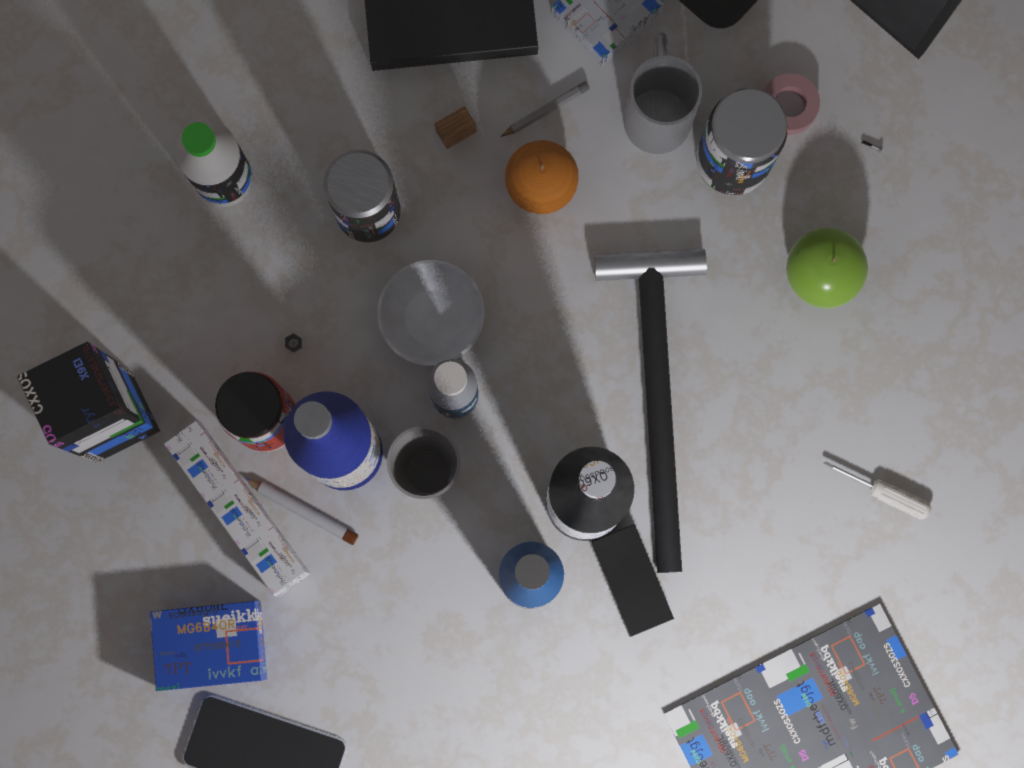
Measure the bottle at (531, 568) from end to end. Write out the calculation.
True span ~ 6.0 cm
Endpoints: (531, 542), (531, 608)
Span in pixels = 608 - 542 = 66 px
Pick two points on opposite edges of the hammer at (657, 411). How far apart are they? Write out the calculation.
True span ~ 31.6 cm
Endpoints: (649, 252), (666, 572)
Span in pixels = sqrt((666 - 649)**2 + (572 - 252)**2) = 320 px
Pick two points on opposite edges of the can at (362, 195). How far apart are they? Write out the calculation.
True span ~ 6.3 cm
Endpoints: (330, 206), (394, 185)
Span in pixels = sqrt((394 - 330)**2 + (206 - 185)**2) = 67 px
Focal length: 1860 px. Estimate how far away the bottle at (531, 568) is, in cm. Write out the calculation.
Distance from the camera = focal length * true span / span in pixels = 1860 * 6.0 / 66 = 169.1 cm
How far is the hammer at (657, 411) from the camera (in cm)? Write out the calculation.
Distance from the camera = focal length * true span / span in pixels = 1860 * 31.6 / 320 = 183.7 cm
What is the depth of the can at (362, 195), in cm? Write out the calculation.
Distance from the camera = focal length * true span / span in pixels = 1860 * 6.3 / 67 = 174.9 cm
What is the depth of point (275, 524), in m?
1.840
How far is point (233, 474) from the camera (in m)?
1.799
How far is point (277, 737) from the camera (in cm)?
180.5
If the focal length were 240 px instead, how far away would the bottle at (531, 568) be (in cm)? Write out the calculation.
Distance from the camera = focal length * true span / span in pixels = 240 * 6.0 / 66 = 21.8 cm
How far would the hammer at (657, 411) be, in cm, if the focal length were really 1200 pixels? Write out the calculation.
Distance from the camera = focal length * true span / span in pixels = 1200 * 31.6 / 320 = 118.5 cm
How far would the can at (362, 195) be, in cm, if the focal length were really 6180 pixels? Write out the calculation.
Distance from the camera = focal length * true span / span in pixels = 6180 * 6.3 / 67 = 581.1 cm
